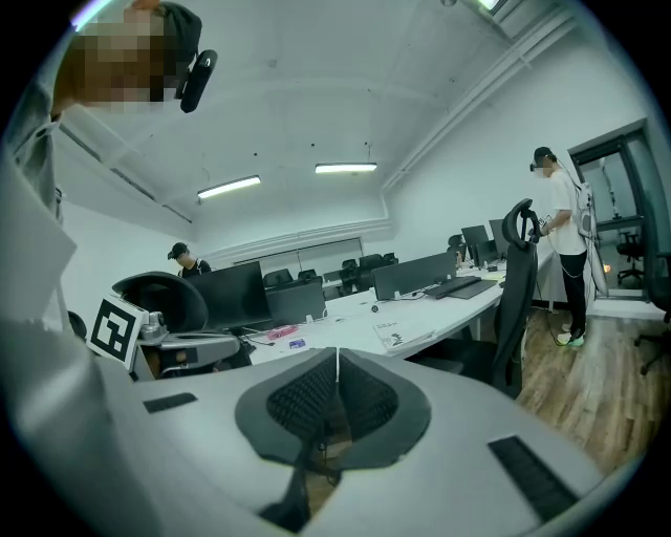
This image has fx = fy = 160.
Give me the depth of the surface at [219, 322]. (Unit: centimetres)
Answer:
approx. 81.1 cm
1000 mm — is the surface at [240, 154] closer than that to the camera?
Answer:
nope
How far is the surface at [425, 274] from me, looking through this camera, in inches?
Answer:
approx. 45.9 in
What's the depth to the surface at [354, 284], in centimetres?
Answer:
approx. 347.1 cm
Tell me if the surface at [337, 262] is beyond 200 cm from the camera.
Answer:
yep
